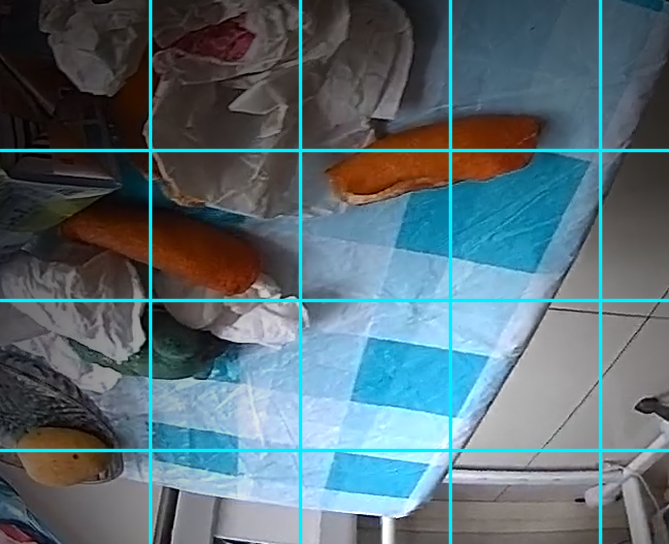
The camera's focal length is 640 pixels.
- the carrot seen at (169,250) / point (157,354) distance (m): 0.049
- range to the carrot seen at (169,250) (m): 0.220
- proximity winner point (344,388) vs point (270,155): point (270,155)
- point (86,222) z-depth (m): 0.218
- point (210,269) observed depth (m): 0.225
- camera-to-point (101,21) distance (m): 0.128
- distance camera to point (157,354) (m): 0.245
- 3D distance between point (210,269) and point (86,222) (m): 0.049
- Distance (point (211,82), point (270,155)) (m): 0.031
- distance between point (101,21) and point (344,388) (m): 0.220
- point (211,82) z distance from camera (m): 0.155
